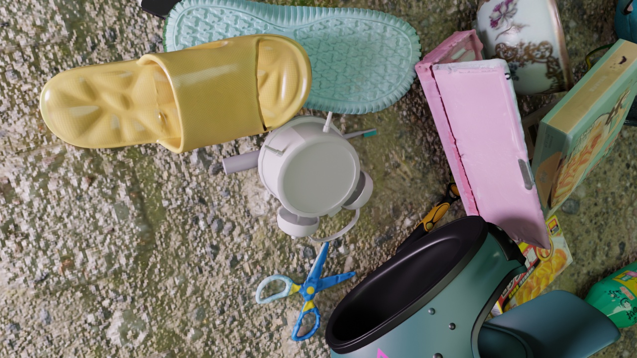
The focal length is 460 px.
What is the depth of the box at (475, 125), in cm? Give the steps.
Edges: (457, 31), (532, 245)
Physical size ≈ 25.2 cm
Size in pixels = √((532 − 457)² + (245 − 31)²) = 227 px
Depth = focal length × physical size / size in pixels = 460 × 25.2 / 227 = 51.1 cm
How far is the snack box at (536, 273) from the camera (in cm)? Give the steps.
Edges: (565, 239), (488, 316)
Physical size ≈ 14.4 cm
Size in pixels = √((565 − 488)² + (316 − 239)²) = 109 px
Depth = focal length × physical size / size in pixels = 460 × 14.4 / 109 = 60.8 cm
